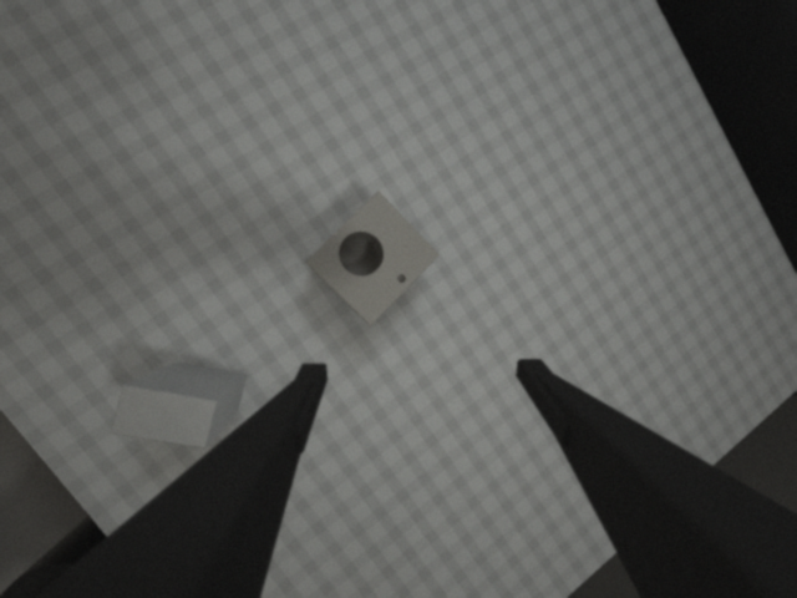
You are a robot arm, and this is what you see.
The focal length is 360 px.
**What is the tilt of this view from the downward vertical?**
10 degrees

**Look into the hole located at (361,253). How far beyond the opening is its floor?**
3.7 cm

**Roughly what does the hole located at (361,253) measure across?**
3.5 cm

